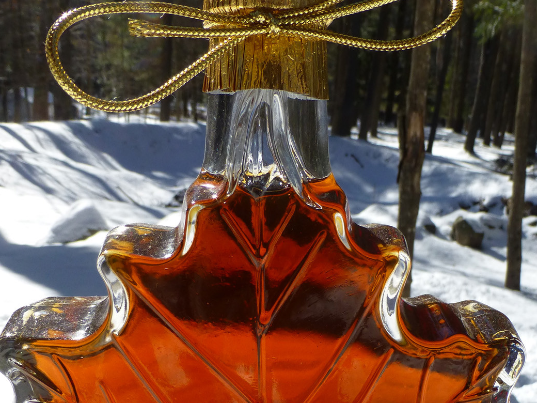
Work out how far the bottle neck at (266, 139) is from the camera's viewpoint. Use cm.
19.4
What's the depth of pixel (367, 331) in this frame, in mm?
198
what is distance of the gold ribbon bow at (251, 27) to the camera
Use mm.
186
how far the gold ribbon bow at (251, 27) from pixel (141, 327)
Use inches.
2.6
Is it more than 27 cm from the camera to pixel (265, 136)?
no
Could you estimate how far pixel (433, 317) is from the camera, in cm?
20.5
